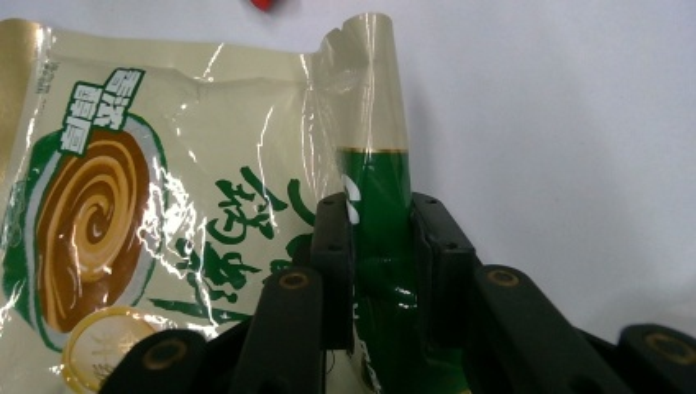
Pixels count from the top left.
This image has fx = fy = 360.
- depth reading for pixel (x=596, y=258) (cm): 10.5
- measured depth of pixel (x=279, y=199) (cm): 9.3
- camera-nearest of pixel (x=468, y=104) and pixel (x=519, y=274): pixel (x=519, y=274)
